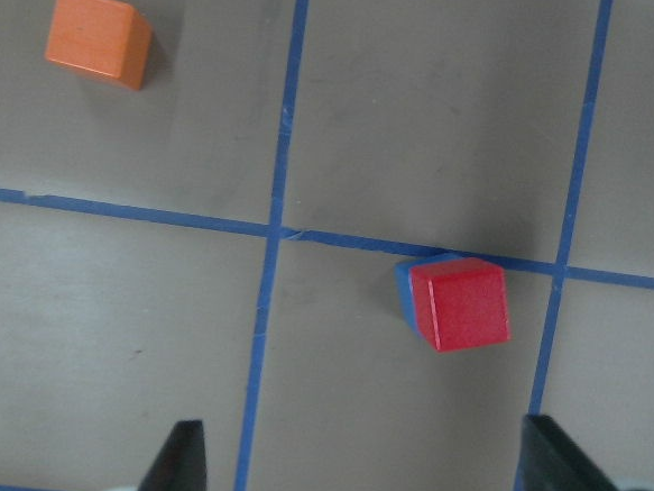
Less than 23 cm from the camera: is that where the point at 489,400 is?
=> No.
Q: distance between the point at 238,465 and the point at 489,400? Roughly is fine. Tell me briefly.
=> Roughly 22 cm.
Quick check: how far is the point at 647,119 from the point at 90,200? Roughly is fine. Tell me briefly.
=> Roughly 45 cm.
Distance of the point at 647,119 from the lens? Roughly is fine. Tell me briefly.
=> Approximately 42 cm.
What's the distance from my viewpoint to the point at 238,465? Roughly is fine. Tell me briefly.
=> It's about 43 cm away.
